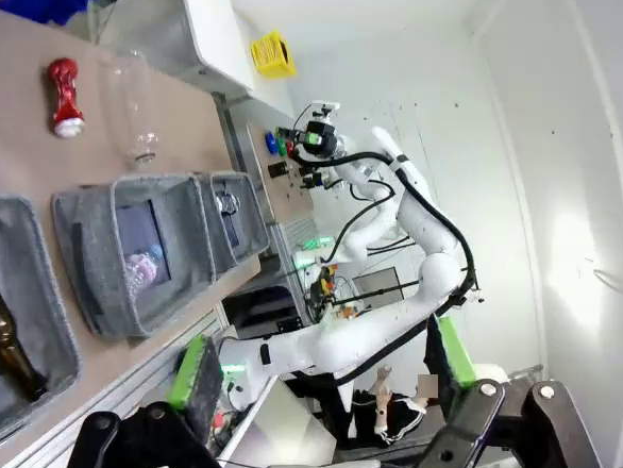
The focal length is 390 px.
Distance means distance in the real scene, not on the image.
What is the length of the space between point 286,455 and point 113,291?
2.826ft

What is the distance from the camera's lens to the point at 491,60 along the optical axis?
301.6 centimetres

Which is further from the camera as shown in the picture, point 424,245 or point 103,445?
point 424,245

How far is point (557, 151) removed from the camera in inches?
94.20

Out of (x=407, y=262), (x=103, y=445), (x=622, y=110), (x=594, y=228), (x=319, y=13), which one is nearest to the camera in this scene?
(x=103, y=445)

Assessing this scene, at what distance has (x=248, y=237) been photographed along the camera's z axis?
1.105m

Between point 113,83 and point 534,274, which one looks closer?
point 113,83

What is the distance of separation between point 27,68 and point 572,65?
2.510m

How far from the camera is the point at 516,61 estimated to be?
100.47 inches

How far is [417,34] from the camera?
3334mm

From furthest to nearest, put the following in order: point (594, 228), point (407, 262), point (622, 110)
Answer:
point (407, 262), point (594, 228), point (622, 110)

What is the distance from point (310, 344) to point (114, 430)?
3.082 ft

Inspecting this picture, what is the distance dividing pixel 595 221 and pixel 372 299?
169.3 centimetres

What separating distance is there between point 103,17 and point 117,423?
2.576m

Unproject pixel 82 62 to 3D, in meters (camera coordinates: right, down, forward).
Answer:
(-0.420, -0.317, 0.573)

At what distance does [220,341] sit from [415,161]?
2.996 meters

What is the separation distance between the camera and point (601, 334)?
222.2cm

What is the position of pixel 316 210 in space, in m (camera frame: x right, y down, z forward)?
(0.045, -0.224, 3.613)

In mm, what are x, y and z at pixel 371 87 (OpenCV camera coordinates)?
(584, -1411, 3522)

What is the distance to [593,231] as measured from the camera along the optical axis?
6.989 feet

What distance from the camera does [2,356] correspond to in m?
0.297

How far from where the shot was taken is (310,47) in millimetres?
3384

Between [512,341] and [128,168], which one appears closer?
[128,168]
